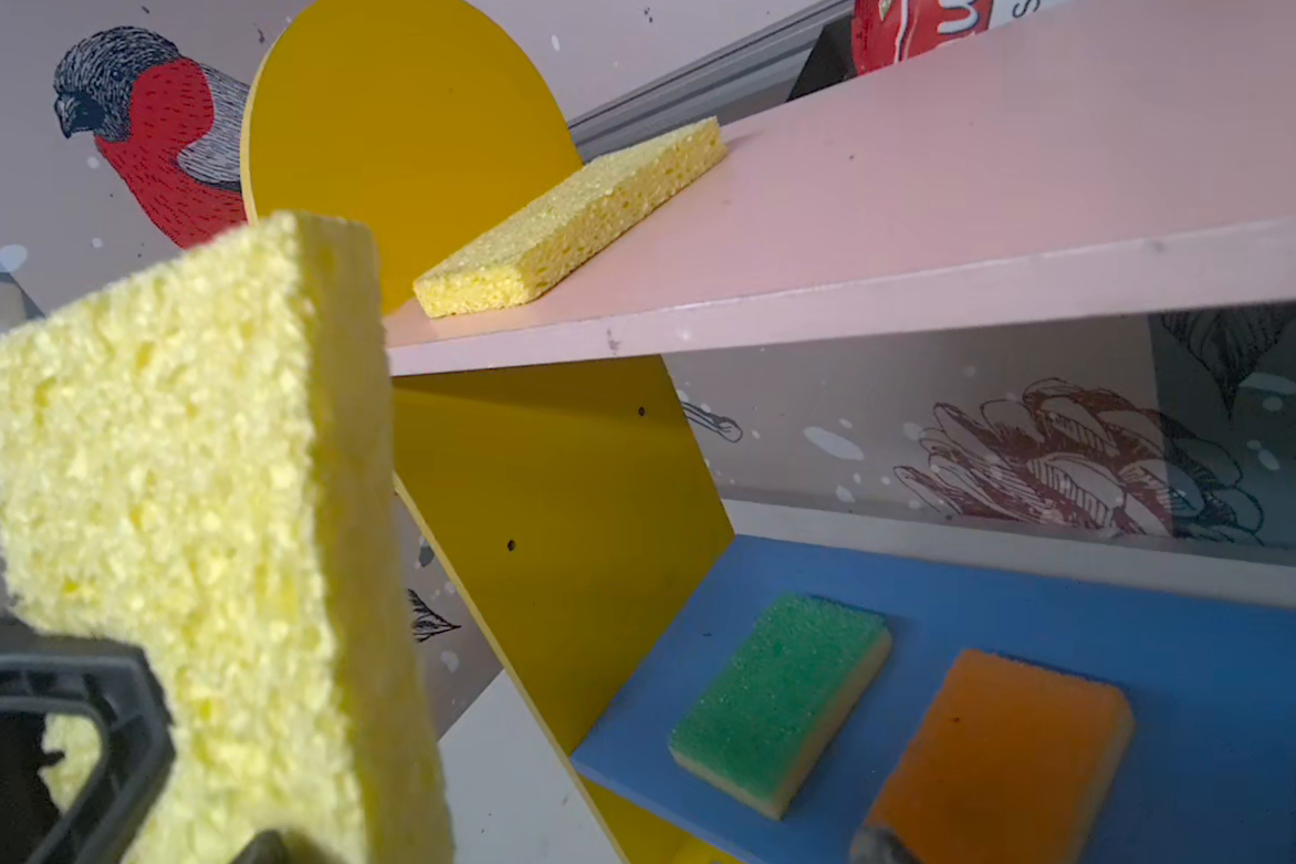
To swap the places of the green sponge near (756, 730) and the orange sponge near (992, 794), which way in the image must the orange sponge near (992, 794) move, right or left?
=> left
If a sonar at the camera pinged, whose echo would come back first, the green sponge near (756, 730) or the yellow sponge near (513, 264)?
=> the yellow sponge
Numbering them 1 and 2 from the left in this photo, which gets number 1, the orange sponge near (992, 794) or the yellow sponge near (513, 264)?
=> the yellow sponge
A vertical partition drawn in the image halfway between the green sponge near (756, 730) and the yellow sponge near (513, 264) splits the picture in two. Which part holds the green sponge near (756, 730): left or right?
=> right
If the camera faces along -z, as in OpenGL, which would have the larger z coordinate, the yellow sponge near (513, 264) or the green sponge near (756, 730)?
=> the yellow sponge
